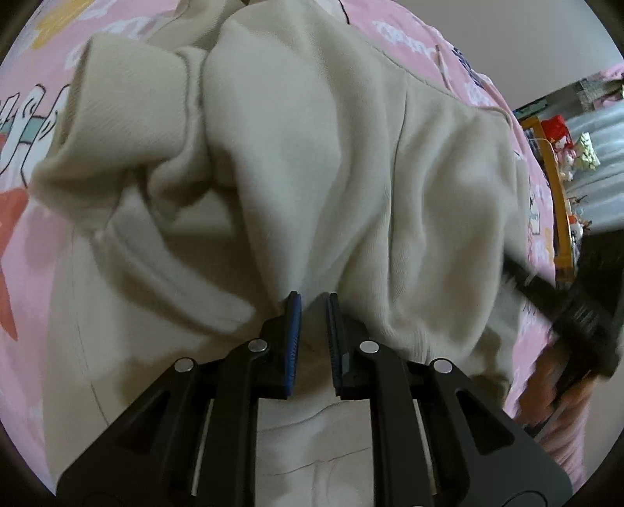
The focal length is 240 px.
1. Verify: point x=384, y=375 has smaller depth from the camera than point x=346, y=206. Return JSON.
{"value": true}
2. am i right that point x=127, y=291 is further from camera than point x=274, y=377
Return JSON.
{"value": true}
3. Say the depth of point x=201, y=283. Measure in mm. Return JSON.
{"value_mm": 110}
